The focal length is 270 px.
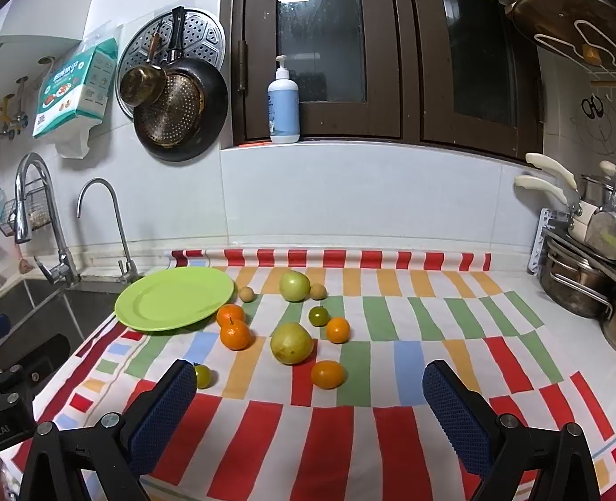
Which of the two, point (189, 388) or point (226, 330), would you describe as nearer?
point (189, 388)

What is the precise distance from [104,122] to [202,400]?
663 millimetres

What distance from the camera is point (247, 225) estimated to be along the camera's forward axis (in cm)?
56.0

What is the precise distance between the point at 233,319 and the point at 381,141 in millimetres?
453

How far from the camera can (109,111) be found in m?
0.473

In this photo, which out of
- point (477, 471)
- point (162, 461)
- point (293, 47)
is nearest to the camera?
point (477, 471)

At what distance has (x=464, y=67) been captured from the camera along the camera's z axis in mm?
443

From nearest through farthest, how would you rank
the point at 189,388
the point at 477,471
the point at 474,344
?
the point at 477,471 → the point at 189,388 → the point at 474,344

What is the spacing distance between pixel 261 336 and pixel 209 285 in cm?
17.5

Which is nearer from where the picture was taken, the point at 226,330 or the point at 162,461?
the point at 162,461

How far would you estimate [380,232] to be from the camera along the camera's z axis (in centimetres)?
53.9

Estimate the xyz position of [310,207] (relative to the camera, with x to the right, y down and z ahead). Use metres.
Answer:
(0.004, -0.085, 0.535)

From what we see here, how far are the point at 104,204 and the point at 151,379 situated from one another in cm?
53.7

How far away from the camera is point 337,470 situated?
174 millimetres

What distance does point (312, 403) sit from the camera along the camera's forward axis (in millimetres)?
248

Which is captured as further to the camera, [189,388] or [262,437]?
[262,437]

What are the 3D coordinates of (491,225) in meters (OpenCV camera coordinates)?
(0.400, -0.065, 0.503)

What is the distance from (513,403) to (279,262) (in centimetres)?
47.7

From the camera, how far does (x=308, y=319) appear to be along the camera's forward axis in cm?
37.2

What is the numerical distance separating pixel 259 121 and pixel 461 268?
0.533m

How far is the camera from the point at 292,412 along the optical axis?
23.7 centimetres

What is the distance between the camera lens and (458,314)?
1.251ft

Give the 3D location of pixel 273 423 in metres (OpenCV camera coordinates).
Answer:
(-0.034, 0.165, 0.224)
